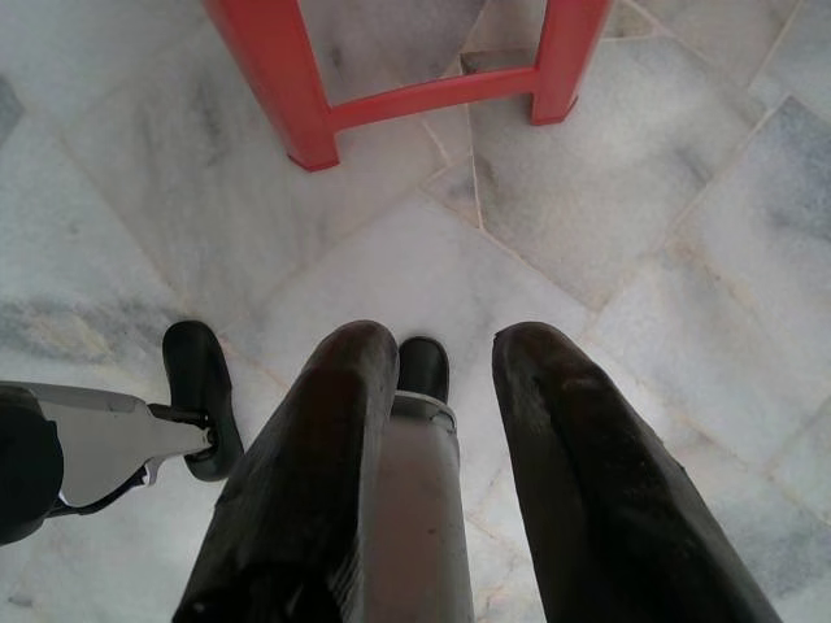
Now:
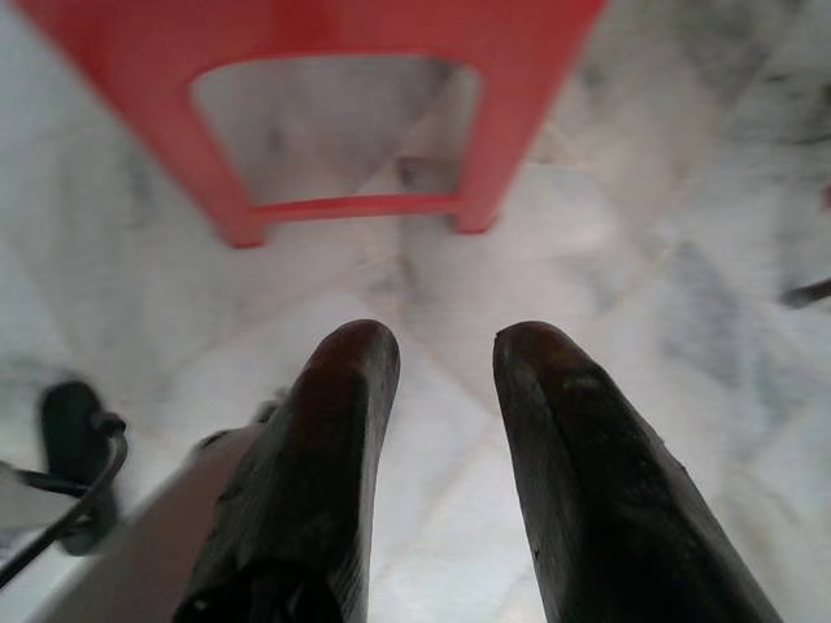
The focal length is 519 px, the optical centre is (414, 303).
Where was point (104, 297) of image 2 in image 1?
[194, 236]
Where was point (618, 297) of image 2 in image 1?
[716, 171]
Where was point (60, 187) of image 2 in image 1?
[140, 135]
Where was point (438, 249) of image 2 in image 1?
[514, 145]
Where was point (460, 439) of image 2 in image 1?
hidden
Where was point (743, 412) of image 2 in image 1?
out of view
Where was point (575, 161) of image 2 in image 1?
[653, 29]
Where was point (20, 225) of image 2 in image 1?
[110, 176]
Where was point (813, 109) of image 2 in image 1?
out of view
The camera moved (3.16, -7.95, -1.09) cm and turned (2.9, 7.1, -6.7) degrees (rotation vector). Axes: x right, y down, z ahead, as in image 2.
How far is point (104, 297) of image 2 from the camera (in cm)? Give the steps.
Match in image 1: (194, 236)
Lens distortion: small
Corrected for the turn = (194, 236) rotated by (-2.9, -7.1, 6.7) degrees = (124, 229)
Shift in y = 229 - 297 = -68 px
Pixels from centre = 229 - 303 = -74 px
Depth = (focal length · move down - pixels from centre · move ahead) / shift = (519 · (-7.95) - (-74) · (-1.09)) / (-68) = (-4126.05 - 80.66) / (-68) = -4206.71 / (-68) = 61.9 cm
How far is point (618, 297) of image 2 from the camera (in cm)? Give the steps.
Match in image 1: (716, 171)
Lens distortion: small
Corrected for the turn = (716, 171) rotated by (-2.9, -7.1, 6.7) degrees = (644, 236)
Shift in y = 236 - 297 = -61 px
Pixels from centre = 236 - 303 = -67 px
Depth = (focal length · move down - pixels from centre · move ahead) / shift = (519 · (-7.95) - (-67) · (-1.09)) / (-61) = (-4126.05 - 73.03) / (-61) = -4199.08 / (-61) = 68.8 cm
